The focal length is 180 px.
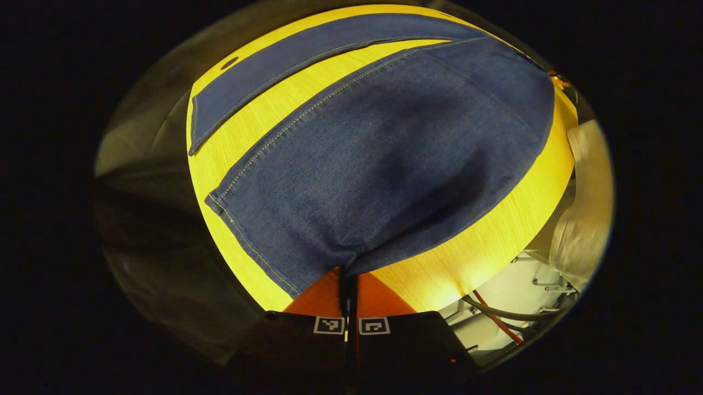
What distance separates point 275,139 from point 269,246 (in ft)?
0.379

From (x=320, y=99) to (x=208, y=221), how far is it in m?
0.208

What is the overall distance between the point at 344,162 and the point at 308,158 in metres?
0.032

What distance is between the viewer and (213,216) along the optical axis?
16.6 cm

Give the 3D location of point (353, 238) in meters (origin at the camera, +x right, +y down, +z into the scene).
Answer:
(0.002, 0.036, 0.141)

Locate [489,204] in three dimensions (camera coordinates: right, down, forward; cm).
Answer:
(12.3, 0.4, 12.2)

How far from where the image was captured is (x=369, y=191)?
0.462ft

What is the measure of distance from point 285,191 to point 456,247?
16.4 centimetres

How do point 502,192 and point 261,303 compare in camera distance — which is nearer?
point 502,192

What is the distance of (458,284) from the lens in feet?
0.433

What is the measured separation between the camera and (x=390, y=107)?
137 mm

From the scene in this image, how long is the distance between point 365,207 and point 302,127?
0.100 m

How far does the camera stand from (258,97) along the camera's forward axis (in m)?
0.159

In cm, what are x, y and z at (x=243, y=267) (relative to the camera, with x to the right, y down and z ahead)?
(-12.5, 8.8, 16.0)

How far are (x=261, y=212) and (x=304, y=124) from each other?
10.3 cm

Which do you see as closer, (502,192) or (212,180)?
(502,192)

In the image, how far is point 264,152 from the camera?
0.490 ft

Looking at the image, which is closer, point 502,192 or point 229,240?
point 502,192

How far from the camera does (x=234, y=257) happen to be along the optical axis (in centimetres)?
16.1

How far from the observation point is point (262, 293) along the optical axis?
0.515 ft

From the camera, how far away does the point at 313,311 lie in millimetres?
76
